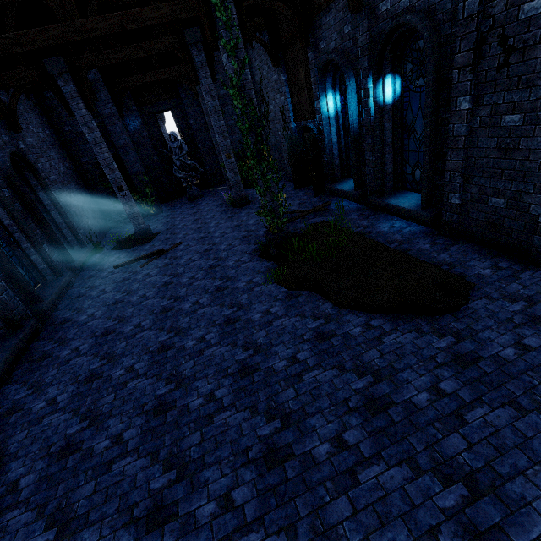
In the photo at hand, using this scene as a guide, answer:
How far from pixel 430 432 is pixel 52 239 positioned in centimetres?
1226

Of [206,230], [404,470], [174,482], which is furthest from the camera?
[206,230]

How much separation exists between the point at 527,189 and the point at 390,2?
510cm

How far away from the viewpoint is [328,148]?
410 inches

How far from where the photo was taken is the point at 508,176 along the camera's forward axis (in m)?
5.13

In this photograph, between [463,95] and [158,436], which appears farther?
[463,95]

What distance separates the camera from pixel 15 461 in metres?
4.28

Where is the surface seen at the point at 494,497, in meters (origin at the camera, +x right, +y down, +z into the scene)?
(2.20, 2.23, 2.66)

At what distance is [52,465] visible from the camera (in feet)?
13.4

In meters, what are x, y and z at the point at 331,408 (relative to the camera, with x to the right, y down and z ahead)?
(0.86, 1.94, 3.79)

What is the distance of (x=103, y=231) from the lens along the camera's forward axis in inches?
604

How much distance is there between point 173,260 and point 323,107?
7.72 m

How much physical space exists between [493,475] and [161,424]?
14.0 feet

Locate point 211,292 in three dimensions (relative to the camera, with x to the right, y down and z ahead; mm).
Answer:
(-1582, 581, 7285)

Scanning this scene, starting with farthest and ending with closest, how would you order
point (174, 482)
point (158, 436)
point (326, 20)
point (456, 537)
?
1. point (326, 20)
2. point (158, 436)
3. point (174, 482)
4. point (456, 537)

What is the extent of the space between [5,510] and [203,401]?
284 centimetres

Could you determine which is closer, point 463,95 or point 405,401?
point 405,401

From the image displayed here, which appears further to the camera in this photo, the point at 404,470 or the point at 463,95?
the point at 463,95

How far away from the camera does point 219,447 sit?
3.71m

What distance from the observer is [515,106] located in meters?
4.64

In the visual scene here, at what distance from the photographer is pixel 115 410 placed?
15.3ft

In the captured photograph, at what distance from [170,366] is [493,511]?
16.1 feet

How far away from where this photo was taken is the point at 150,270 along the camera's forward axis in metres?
9.53
